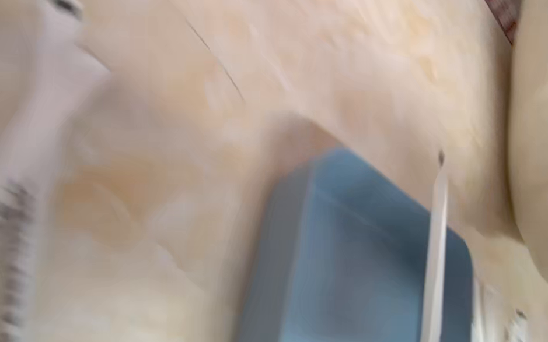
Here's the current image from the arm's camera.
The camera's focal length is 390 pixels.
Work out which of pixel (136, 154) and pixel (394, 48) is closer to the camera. pixel (136, 154)
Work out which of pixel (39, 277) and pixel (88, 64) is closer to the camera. pixel (39, 277)
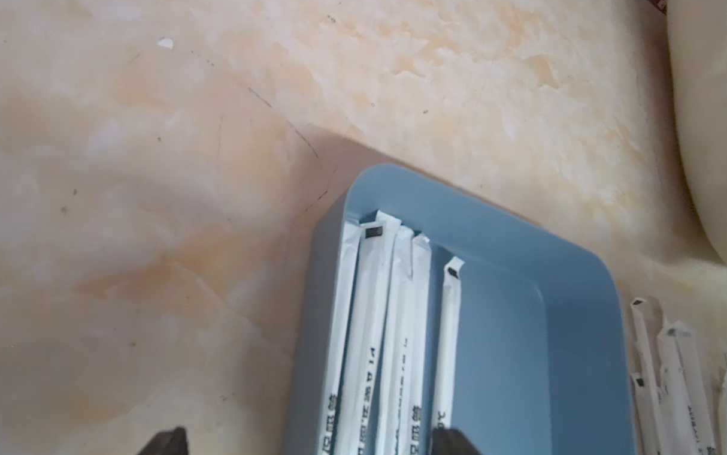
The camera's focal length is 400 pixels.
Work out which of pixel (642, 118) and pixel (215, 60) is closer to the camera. pixel (215, 60)
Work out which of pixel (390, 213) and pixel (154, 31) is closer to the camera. pixel (154, 31)
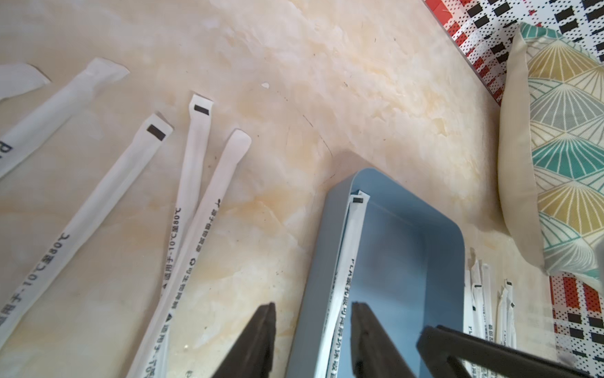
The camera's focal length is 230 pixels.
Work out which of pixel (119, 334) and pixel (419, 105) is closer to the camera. pixel (119, 334)
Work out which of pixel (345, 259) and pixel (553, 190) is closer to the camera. pixel (345, 259)
